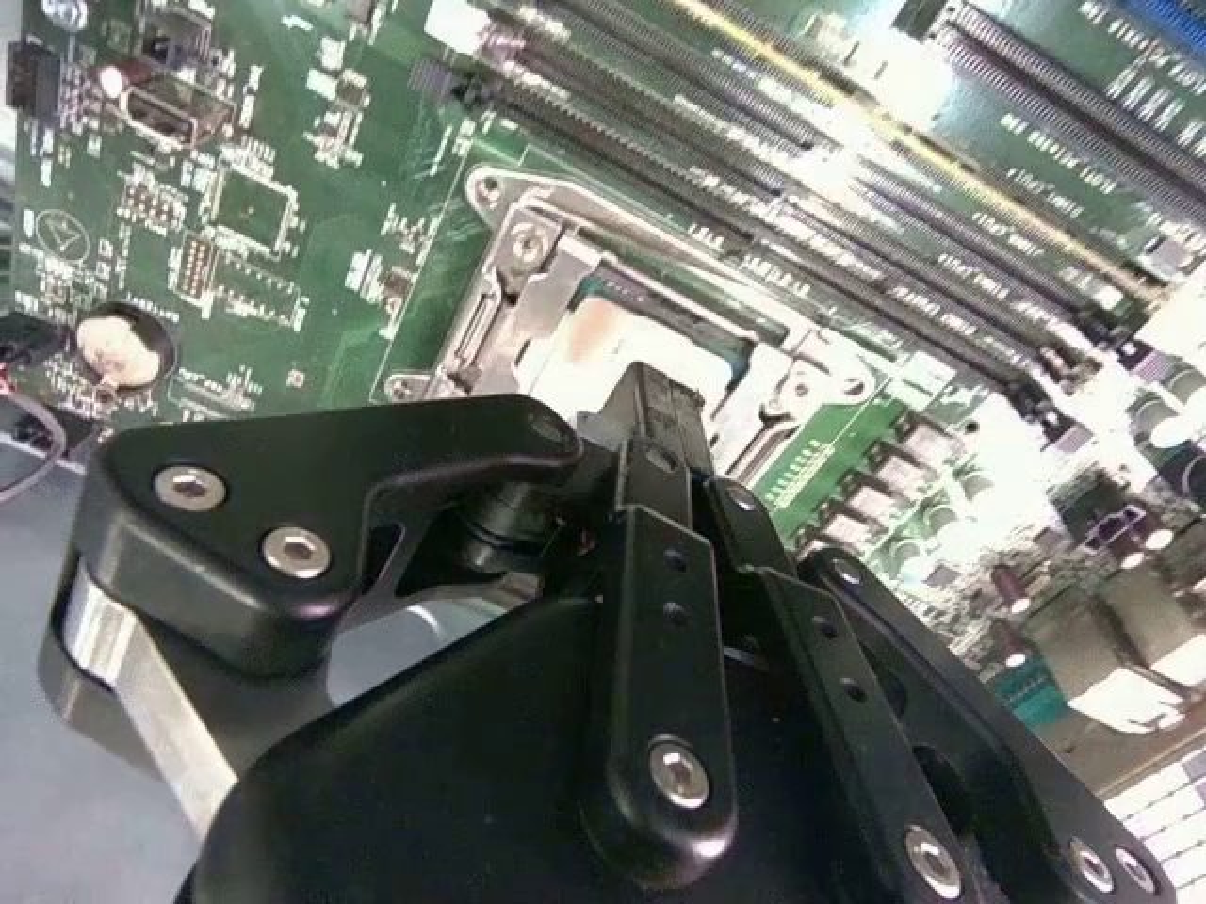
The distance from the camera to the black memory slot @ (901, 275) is 16 cm.
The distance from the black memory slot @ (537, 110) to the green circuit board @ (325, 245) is 6 cm.
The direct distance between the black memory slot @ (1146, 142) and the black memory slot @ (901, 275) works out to 5 cm.
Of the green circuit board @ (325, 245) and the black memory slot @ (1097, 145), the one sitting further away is the green circuit board.
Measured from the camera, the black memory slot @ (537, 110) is 15 cm away.
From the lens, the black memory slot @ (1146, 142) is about 14 cm away.
